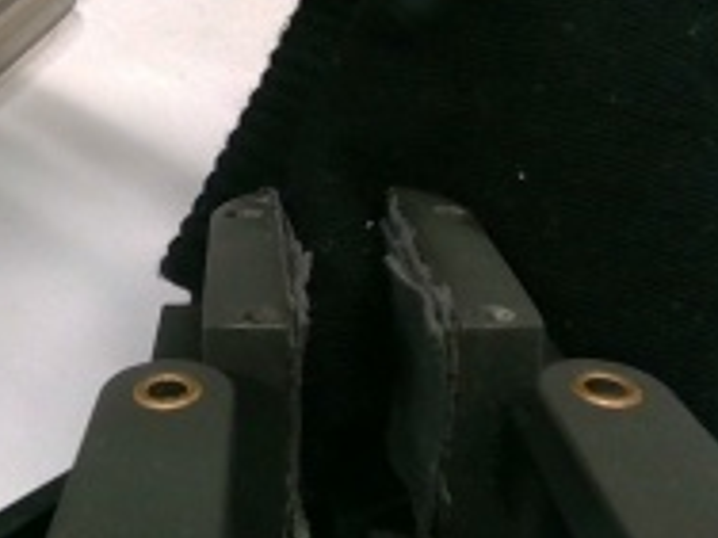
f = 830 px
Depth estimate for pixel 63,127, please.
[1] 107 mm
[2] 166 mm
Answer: [2]
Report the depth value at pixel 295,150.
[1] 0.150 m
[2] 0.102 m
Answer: [2]
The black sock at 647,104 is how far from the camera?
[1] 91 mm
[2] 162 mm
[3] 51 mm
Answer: [1]
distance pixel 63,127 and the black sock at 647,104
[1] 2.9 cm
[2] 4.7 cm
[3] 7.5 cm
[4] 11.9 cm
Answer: [4]
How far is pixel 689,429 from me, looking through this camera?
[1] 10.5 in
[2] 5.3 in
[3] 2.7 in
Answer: [3]
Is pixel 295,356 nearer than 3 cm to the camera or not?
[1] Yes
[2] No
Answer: [2]
